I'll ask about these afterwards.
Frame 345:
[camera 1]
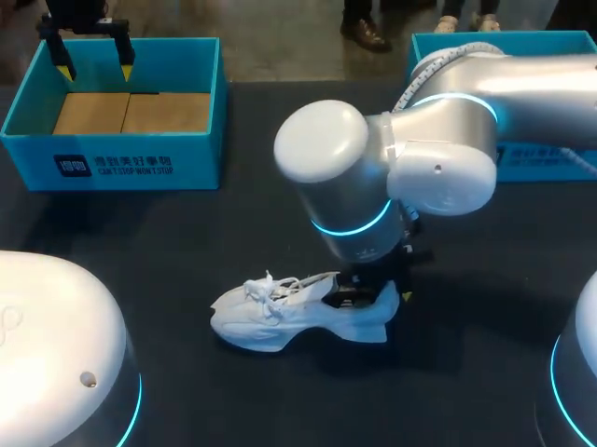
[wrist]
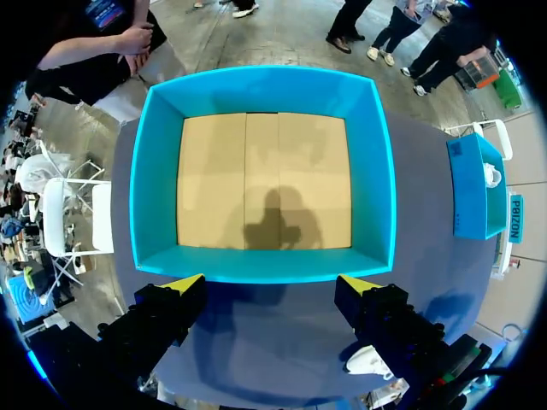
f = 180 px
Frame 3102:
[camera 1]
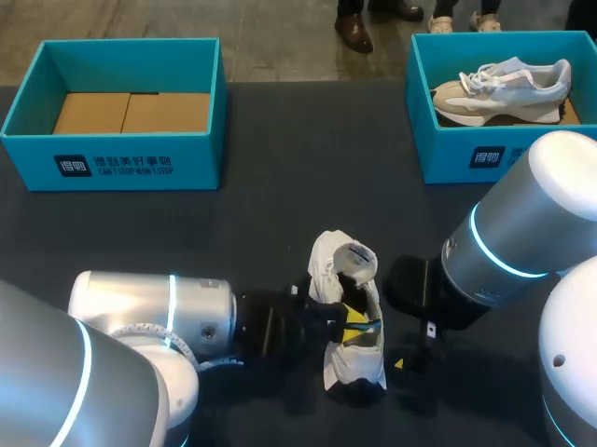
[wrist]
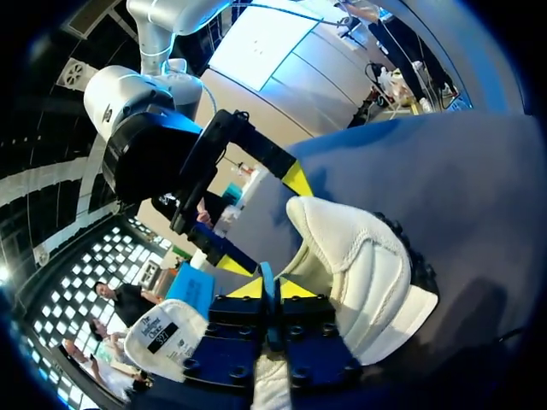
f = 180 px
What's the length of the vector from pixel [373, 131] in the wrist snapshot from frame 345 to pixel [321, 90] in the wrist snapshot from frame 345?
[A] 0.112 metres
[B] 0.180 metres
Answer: [A]
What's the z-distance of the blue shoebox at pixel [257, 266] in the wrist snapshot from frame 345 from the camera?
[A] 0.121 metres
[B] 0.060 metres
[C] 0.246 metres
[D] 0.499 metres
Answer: [C]
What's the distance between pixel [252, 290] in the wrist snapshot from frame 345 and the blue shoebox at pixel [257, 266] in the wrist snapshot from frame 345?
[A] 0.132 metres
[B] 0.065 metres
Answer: [A]
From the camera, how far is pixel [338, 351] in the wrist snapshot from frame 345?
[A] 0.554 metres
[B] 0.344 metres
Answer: [B]
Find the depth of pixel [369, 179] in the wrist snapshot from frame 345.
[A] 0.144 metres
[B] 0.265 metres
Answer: [B]
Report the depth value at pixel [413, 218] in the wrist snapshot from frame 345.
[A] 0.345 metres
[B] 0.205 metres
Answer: [A]
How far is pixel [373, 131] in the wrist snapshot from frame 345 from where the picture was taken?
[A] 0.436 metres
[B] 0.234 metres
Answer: [B]
